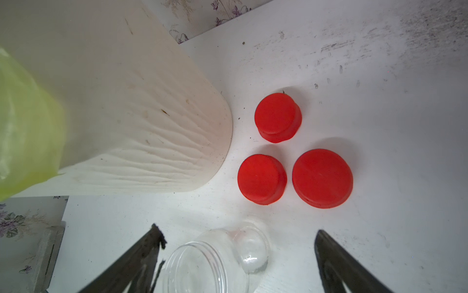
Does `assert z(the red cap at pixel column 278, row 116) >= z(the jar at pixel column 218, row 264)` pass, with z the distance along the camera's optical axis?
Answer: Yes.
Moving straight at a fixed speed, which of the jar at pixel column 218, row 264 or the red cap at pixel column 278, row 116 would take the camera fewer seconds to touch?
Answer: The jar.
